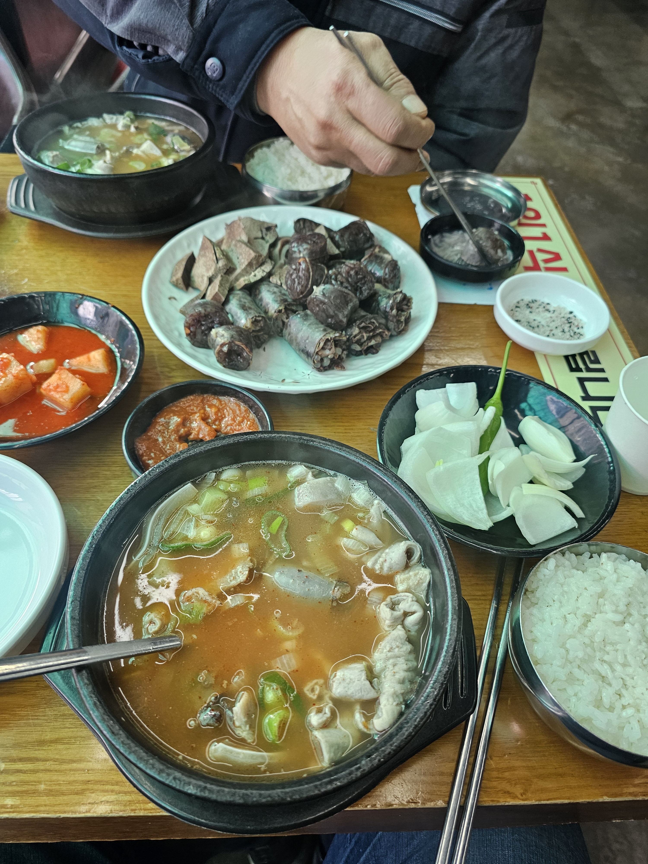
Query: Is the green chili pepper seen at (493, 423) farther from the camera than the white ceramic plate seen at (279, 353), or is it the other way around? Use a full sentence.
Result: Of the green chili pepper seen at (493, 423) and the white ceramic plate seen at (279, 353), the one sitting further away is the white ceramic plate.
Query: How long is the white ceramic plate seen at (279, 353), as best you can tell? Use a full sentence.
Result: Taking its longest dimension, the white ceramic plate seen at (279, 353) measures about 219 mm.
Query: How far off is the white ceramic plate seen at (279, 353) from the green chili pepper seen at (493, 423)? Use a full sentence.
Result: A straight line from the green chili pepper seen at (493, 423) to the white ceramic plate seen at (279, 353) would be 172 mm long.
